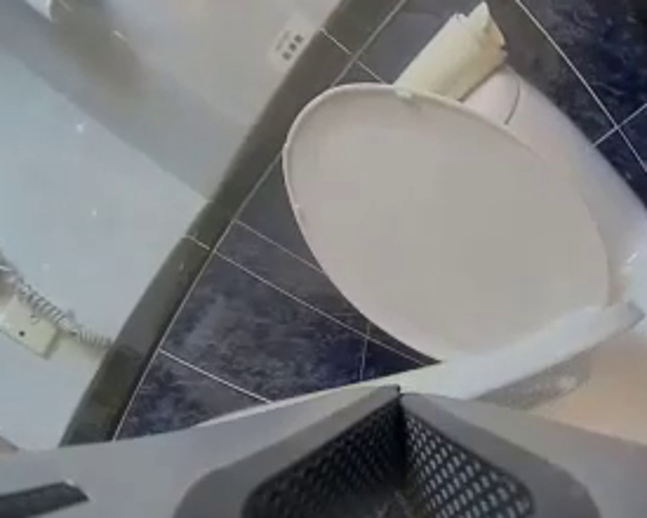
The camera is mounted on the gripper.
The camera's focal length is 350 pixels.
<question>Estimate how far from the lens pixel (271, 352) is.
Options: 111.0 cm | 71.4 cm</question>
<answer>71.4 cm</answer>
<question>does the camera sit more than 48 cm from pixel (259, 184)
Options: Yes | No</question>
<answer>Yes</answer>
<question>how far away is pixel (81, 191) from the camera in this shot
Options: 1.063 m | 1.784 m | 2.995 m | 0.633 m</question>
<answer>0.633 m</answer>
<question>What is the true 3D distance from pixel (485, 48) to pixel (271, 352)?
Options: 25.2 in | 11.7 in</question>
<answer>25.2 in</answer>
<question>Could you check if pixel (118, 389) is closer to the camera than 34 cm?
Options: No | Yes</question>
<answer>No</answer>
